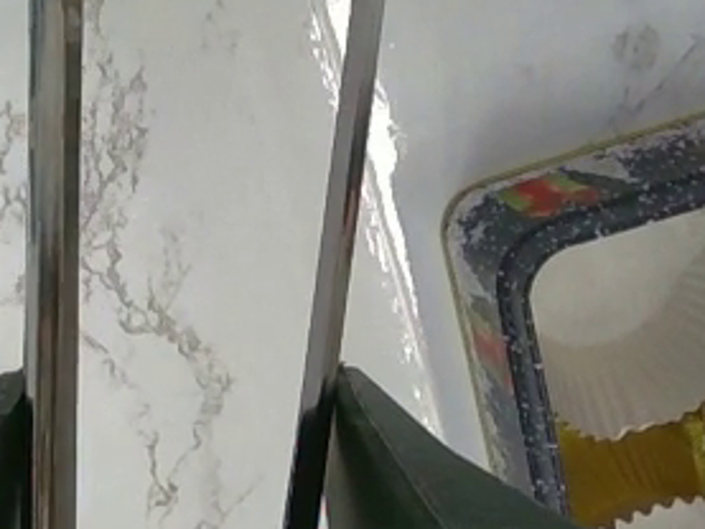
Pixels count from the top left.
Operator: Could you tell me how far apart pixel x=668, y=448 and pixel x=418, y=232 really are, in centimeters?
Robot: It comes to 9.0cm.
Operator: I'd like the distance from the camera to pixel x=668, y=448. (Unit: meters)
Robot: Roughly 0.289m from the viewpoint.
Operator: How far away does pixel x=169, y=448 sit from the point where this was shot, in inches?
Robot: It's roughly 11.3in from the lens.
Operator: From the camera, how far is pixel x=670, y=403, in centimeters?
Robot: That's 28.3cm.
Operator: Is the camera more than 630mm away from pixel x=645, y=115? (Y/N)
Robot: N
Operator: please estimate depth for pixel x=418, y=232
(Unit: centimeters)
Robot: It's about 28.4cm away.
